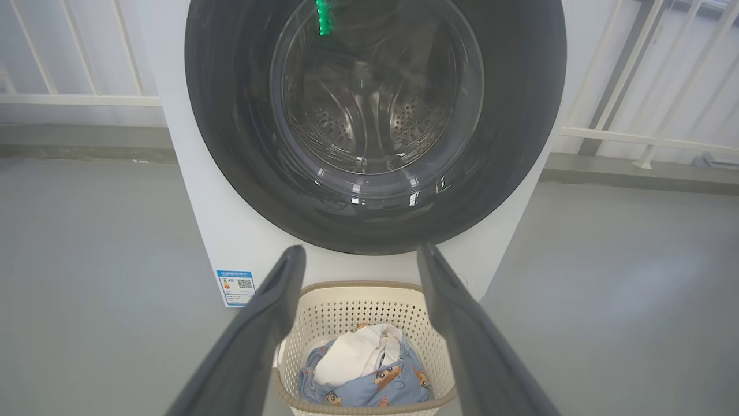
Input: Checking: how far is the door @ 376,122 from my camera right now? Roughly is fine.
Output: about 47 cm
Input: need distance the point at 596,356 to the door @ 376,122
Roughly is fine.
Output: about 67 cm
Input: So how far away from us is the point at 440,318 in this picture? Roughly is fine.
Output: about 9 cm
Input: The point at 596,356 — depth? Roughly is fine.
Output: about 59 cm
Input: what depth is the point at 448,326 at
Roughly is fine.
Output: about 8 cm
